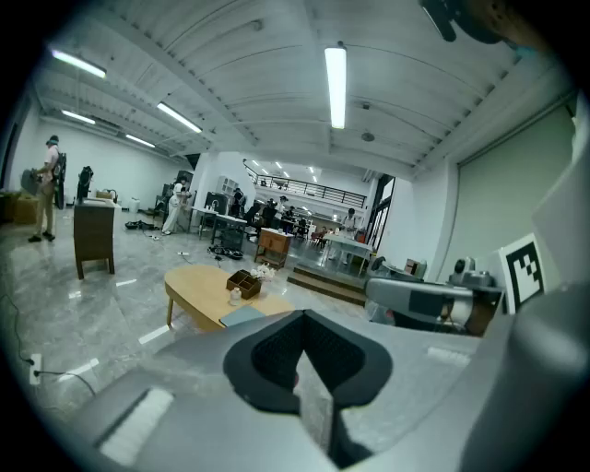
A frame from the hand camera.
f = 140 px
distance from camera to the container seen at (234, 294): 0.72 m
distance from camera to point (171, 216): 2.77 m
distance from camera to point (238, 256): 2.61 m
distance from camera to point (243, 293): 0.80 m
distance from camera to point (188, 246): 2.40 m
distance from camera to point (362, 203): 5.85 m
